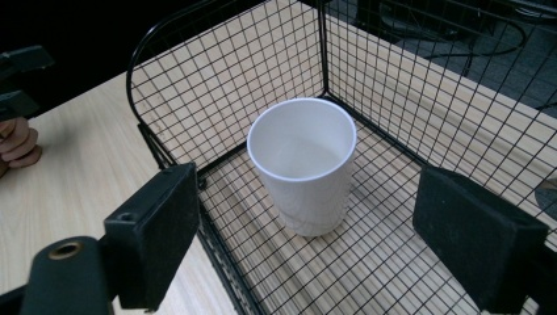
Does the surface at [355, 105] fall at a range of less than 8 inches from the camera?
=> No
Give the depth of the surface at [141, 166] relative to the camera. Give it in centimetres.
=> About 35.3 centimetres from the camera.
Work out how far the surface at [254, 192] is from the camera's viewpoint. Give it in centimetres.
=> It's roughly 29.8 centimetres from the lens.
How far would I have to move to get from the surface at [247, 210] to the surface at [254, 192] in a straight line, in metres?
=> Around 0.021 metres, point to point.
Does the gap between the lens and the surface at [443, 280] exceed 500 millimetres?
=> No
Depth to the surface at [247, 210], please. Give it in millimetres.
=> Estimated at 287 millimetres.
